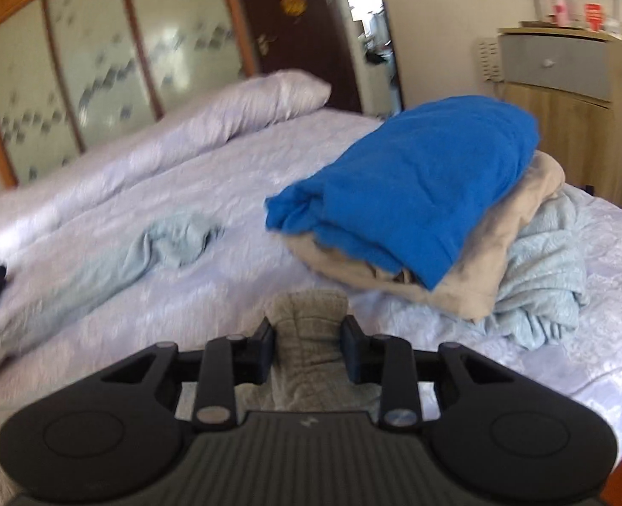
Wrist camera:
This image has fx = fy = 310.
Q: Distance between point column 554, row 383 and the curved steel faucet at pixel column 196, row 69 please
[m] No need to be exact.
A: can't see any curved steel faucet
Q: Work out whether the blue blanket at pixel column 415, row 179 or point column 185, row 56 is the more distant one.
A: point column 185, row 56
